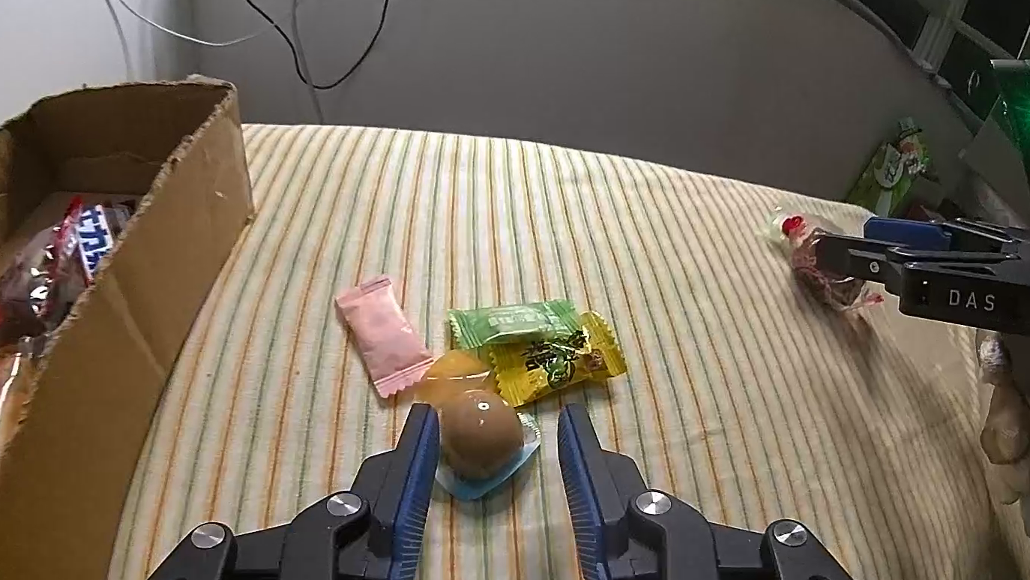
If the wrist camera were aimed at the pink sachet at 381,337, which way should it pan to aim at the yellow packet at 555,363, right or left?
=> right
Would the cardboard box at 156,280 be left of centre in a horizontally flipped copy of this image?
=> no
